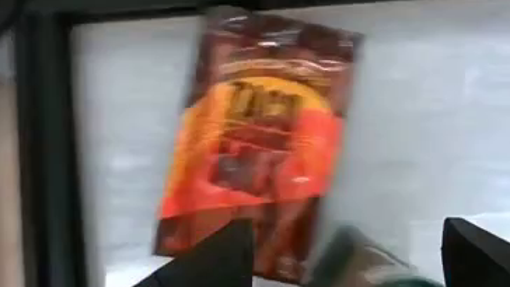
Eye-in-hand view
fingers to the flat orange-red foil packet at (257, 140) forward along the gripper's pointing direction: 4.2in
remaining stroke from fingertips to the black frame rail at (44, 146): 4.2in
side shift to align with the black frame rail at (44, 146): Left: 5.4in
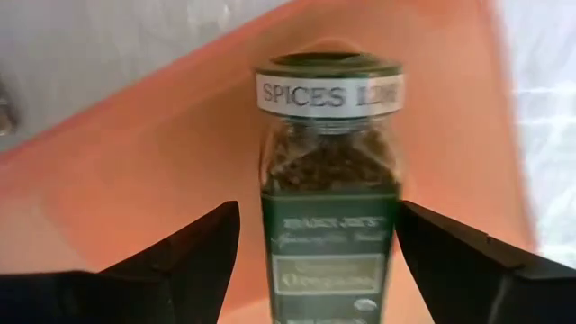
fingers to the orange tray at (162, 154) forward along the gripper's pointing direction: 1.3in
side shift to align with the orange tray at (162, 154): Left: 2.8in
